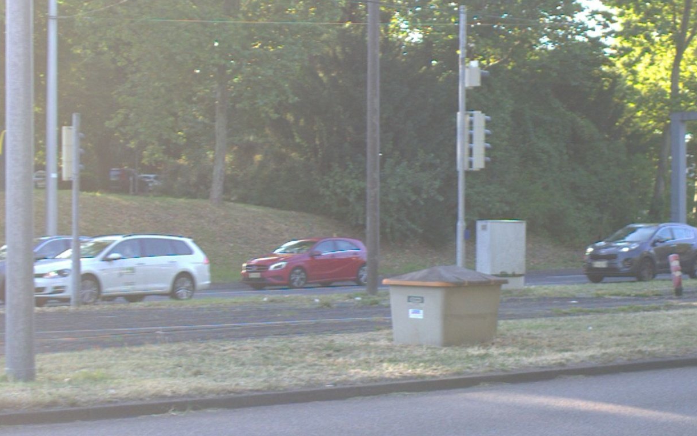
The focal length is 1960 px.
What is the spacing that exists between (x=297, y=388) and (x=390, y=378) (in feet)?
4.06

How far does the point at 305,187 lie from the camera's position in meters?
68.6

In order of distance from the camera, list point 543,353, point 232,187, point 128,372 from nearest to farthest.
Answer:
1. point 128,372
2. point 543,353
3. point 232,187

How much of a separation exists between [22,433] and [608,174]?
64443 millimetres

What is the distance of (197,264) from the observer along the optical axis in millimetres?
41520

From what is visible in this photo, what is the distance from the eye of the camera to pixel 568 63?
231ft

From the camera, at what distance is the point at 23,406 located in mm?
14682

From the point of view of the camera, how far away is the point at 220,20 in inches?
2456

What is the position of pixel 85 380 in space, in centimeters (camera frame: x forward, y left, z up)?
(1637, 220, -136)

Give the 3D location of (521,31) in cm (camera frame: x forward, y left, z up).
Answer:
(7033, -621, 662)

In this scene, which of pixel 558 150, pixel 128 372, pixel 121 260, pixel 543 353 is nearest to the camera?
pixel 128 372

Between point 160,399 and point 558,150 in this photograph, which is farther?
point 558,150

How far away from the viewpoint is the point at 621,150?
3060 inches

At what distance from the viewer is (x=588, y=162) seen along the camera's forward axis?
78.0m

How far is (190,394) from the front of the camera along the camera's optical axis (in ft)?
51.8

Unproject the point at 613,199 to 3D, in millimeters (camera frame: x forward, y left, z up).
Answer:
(77288, -10443, 706)

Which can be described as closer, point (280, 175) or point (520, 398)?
point (520, 398)

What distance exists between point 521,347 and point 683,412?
6.20m

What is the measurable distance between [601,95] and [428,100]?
1227 cm

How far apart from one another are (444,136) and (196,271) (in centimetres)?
2988

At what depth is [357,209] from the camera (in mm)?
68330

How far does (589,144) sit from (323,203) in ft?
51.3

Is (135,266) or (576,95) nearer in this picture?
(135,266)
